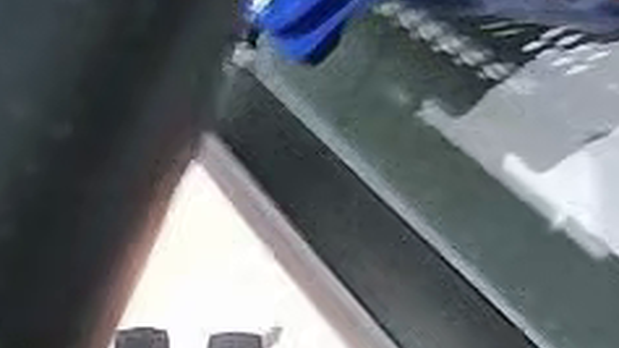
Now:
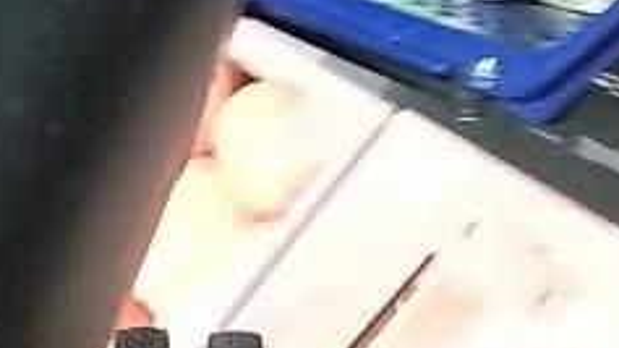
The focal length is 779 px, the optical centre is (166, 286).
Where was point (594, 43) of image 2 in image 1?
out of view
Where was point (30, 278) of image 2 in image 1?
on the gripper
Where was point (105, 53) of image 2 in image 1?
on the gripper
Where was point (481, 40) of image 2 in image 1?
out of view
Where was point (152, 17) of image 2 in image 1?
on the gripper
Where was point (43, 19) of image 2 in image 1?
on the gripper
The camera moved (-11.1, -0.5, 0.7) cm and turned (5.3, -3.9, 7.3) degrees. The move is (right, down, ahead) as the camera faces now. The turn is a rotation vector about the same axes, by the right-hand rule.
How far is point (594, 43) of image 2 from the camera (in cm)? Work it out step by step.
Match in image 1: out of view, so can't triangulate
Depth by eye ≈ 38.1 cm
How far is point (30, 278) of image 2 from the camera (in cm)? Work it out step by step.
Match in image 1: it moves with the camera, so can't triangulate
Depth by eye ≈ 5.8 cm
